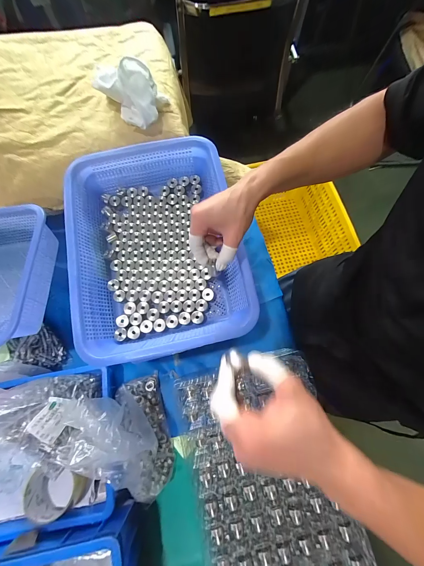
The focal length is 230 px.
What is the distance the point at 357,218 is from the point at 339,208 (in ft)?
1.673

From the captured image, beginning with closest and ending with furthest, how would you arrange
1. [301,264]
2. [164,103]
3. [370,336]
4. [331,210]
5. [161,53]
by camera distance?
1. [370,336]
2. [164,103]
3. [161,53]
4. [331,210]
5. [301,264]

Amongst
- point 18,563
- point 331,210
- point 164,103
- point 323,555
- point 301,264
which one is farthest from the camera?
point 301,264

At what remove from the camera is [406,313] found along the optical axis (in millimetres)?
254

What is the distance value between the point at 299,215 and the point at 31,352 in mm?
1102

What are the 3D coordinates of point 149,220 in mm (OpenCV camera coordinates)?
(-122, -122, 457)

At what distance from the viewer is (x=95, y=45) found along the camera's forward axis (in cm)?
56.6

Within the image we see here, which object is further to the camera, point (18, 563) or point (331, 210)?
point (331, 210)

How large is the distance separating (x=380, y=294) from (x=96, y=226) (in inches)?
18.28

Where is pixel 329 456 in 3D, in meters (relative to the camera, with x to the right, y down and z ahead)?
(0.097, 0.142, 0.192)

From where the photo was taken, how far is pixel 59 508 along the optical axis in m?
0.404

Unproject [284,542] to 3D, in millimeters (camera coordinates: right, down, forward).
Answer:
(116, 414, 375)

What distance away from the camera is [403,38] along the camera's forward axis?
48.49 inches

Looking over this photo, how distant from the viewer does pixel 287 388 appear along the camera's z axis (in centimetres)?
21.6

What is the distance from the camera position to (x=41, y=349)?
48.1cm

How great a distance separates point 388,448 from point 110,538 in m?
0.568

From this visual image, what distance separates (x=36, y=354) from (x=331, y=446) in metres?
0.533

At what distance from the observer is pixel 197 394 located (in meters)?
0.452

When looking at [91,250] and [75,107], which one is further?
[75,107]

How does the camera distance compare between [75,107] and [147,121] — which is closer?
[147,121]

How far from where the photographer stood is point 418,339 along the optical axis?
9.57 inches

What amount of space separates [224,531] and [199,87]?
1.420 m

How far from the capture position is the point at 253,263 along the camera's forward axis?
56.4 centimetres
